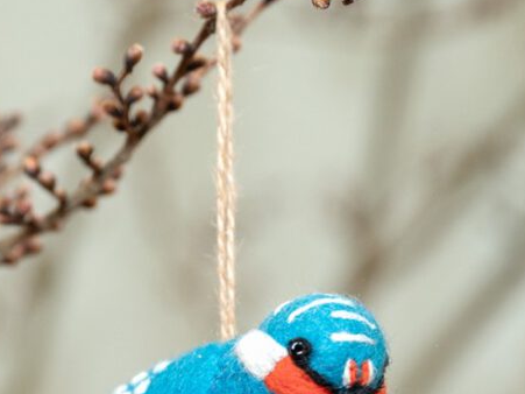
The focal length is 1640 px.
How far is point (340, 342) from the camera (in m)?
0.40
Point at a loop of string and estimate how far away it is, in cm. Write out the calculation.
Location: (226, 180)
Endpoints: (224, 0), (228, 338)
Span in the image = √((228 - 224)² + (338 - 0)²) = 338 px
Real span ≈ 9.2 cm
Distance = focal length · real span / span in the image = 1640 · 9.2 / 338 = 44.6 cm
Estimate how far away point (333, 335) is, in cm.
40.4
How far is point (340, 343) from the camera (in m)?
0.40
